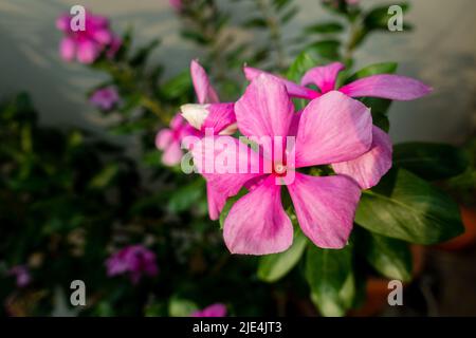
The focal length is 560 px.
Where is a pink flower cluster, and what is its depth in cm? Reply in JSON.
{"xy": [310, 148], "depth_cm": 13.6}
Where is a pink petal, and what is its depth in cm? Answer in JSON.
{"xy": [386, 88], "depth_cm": 14.4}
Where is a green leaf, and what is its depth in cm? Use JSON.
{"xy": [408, 210], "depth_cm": 16.6}
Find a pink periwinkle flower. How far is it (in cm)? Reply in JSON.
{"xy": [357, 88], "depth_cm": 14.9}
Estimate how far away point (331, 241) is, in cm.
13.2
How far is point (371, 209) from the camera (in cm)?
17.1
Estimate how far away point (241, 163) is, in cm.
13.7
